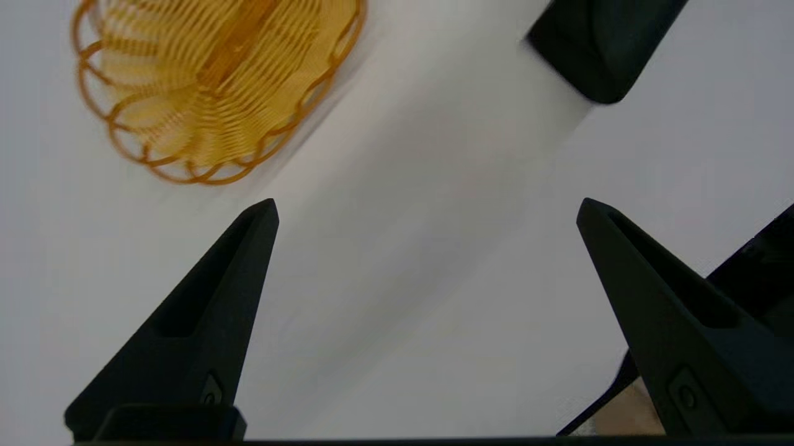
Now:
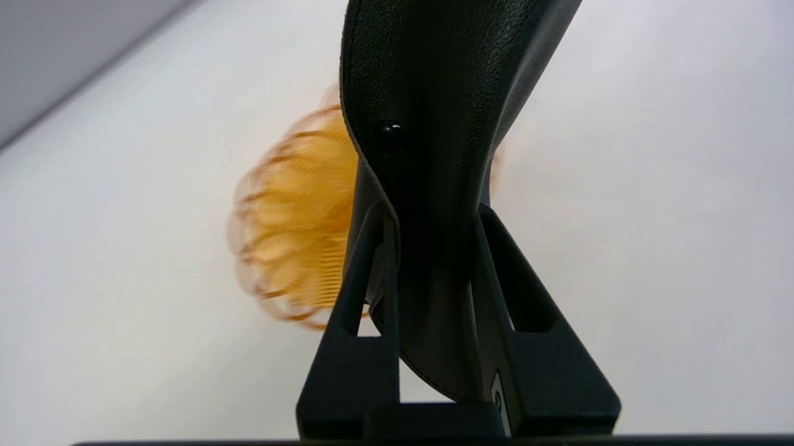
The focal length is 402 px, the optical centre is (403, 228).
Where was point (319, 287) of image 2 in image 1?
[213, 146]
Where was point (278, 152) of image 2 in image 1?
out of view
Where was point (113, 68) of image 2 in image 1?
out of view
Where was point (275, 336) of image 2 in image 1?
[193, 218]
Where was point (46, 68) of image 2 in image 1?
out of view
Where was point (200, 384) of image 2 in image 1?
[132, 286]
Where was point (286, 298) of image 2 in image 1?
[177, 163]
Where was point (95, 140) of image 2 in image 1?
out of view
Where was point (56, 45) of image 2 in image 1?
out of view
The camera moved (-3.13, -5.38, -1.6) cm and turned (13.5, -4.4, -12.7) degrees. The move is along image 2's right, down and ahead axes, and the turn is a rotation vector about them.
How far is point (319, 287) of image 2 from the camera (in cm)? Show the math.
Same point in image 1: (213, 146)
Lens distortion: small
Corrected for the turn = (213, 146) rotated by (-13.5, 4.4, 12.7) degrees = (265, 208)
Parallax in y = 208 - 287 = -79 px
Pixels from centre = 208 - 228 = -20 px
Depth = (focal length * move down - pixels from centre * move ahead) / parallax = (402 * (-5.38) - (-20) * (-1.6)) / (-79) = (-2162.76 - 32) / (-79) = -2194.76 / (-79) = 27.8 cm
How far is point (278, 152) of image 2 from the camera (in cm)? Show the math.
Same point in image 1: out of view, so can't triangulate
Estimated depth ~ 25.0 cm
